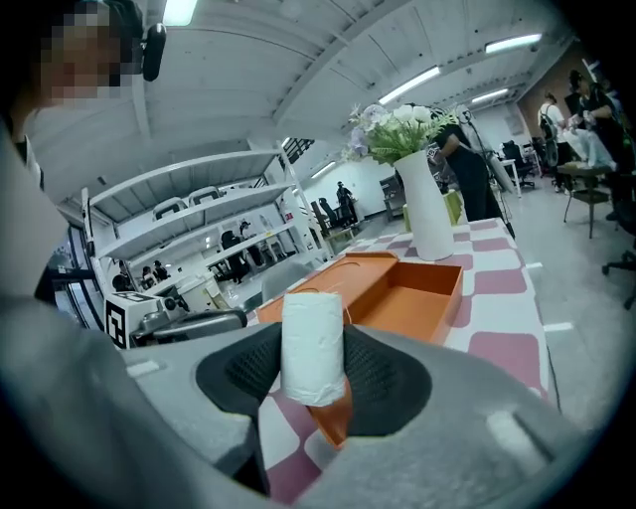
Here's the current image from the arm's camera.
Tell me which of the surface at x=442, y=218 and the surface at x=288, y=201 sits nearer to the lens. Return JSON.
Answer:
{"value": "surface at x=442, y=218"}
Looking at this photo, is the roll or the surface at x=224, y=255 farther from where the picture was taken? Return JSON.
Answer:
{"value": "surface at x=224, y=255"}
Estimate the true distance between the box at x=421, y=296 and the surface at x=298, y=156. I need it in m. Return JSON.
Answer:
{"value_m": 5.33}
